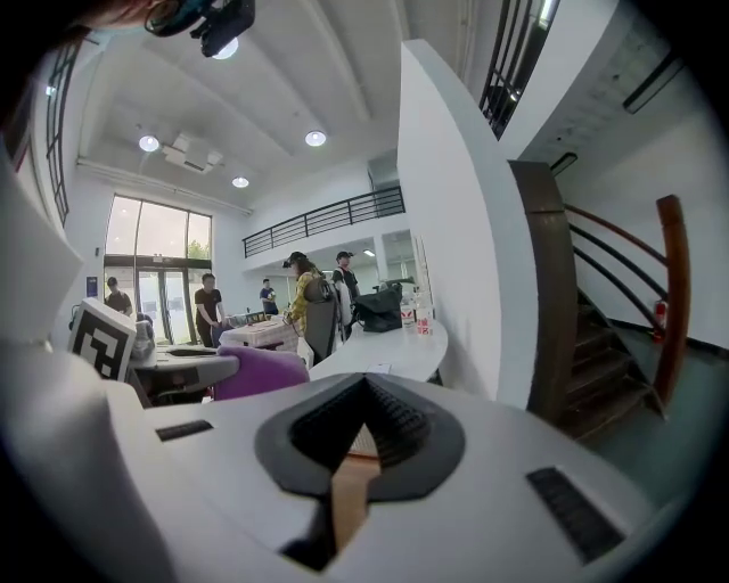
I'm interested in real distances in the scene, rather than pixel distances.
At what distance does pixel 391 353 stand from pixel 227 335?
1.908 meters

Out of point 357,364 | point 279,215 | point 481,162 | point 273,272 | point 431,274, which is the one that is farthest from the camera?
point 273,272

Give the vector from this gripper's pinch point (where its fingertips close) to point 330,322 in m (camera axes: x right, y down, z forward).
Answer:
(-0.186, 0.127, 0.813)

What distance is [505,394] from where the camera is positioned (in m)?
0.320

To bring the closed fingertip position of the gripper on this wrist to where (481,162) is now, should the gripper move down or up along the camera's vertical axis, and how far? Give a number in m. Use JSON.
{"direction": "up", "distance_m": 0.355}

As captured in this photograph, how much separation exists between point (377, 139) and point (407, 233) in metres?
2.947

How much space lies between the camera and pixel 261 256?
5266 mm

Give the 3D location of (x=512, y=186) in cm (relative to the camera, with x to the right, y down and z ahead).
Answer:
(33.6, -24.0, 29.0)

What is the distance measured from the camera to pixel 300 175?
483.5cm

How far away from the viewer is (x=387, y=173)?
4572mm

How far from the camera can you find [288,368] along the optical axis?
0.706ft

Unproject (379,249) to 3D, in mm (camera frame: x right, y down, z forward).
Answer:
(344, -1017, 4288)

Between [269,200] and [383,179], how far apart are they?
154.54 inches

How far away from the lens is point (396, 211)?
428.4 cm

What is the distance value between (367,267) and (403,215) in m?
1.882

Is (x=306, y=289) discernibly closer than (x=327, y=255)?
Yes

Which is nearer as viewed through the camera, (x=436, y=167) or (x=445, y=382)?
(x=436, y=167)

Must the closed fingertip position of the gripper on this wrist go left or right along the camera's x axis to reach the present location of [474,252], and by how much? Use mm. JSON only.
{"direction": "right", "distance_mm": 312}

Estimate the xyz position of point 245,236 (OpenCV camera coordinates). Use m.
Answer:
(-4.483, -1.997, 5.477)

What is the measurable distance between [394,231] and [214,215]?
5853mm

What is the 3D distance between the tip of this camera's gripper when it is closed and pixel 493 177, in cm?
47.7

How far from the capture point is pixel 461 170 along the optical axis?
1.254 feet

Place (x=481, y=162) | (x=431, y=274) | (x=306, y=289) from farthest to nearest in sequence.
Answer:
(x=431, y=274)
(x=306, y=289)
(x=481, y=162)

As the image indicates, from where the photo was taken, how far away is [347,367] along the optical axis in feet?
1.842

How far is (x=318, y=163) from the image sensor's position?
181.63 inches

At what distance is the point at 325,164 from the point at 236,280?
15.810 ft

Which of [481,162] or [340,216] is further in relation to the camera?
[340,216]
